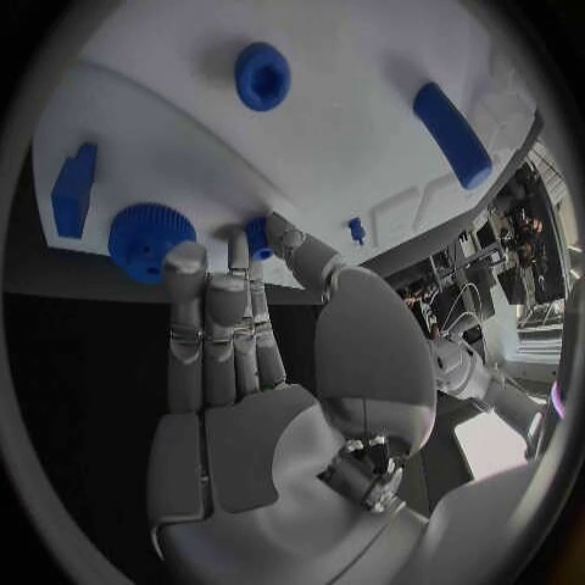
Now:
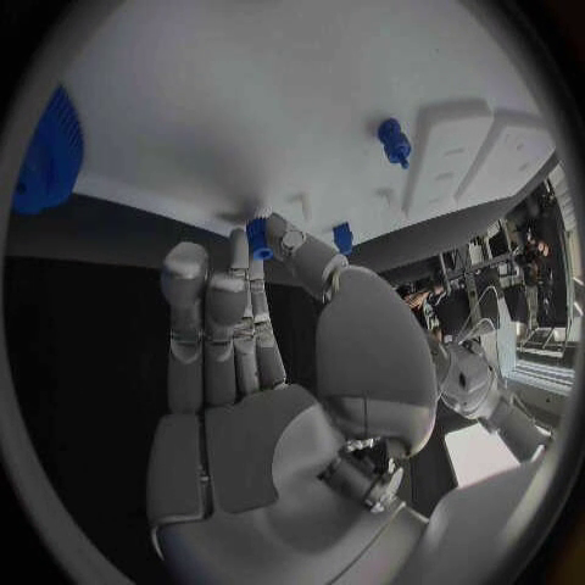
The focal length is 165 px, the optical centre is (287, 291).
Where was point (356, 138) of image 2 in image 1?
[335, 229]
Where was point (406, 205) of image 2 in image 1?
[376, 244]
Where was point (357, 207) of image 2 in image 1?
[341, 254]
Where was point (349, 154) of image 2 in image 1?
[332, 235]
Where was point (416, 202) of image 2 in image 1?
[382, 242]
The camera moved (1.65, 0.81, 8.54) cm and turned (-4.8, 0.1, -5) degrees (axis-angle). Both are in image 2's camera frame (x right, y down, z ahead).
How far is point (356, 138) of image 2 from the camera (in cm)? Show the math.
In image 1: (335, 229)
Lens distortion: too large to triangulate
Depth by eye ≈ 7.2 cm
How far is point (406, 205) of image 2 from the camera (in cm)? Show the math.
In image 1: (376, 244)
Lens distortion: too large to triangulate
Depth by eye ≈ 13.9 cm
